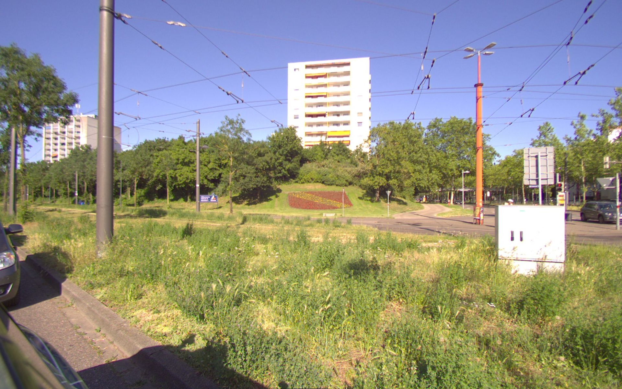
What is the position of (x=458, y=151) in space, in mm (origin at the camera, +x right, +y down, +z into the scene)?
(32801, -8698, 69732)

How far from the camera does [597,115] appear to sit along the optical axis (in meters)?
37.3

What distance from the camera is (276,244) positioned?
878cm

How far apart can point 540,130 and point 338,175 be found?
34960 millimetres

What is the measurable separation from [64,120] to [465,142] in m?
76.1

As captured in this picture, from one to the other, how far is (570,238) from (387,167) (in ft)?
128

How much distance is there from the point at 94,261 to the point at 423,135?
75003 millimetres

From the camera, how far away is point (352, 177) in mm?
53398

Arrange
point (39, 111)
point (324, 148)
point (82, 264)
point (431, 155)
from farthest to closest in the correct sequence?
point (431, 155) > point (324, 148) > point (39, 111) > point (82, 264)

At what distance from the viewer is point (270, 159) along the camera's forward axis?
1730 inches

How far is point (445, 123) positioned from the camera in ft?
240

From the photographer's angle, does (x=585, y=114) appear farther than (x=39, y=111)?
Yes

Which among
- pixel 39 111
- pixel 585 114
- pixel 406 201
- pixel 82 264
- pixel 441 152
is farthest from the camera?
pixel 441 152

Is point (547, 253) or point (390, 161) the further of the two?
point (390, 161)

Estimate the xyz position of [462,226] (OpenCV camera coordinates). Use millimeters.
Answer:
(10632, 2192, 22047)

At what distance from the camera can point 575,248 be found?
6.24 m

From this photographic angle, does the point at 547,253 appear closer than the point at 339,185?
Yes

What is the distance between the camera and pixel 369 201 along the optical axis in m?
48.1

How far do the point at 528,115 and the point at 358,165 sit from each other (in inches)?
1735

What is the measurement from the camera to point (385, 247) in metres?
9.09

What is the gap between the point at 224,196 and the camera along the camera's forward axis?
54.2 metres

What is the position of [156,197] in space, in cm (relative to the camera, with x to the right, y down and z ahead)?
(-2955, 77, 6371)

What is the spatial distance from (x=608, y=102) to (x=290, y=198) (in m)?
39.9
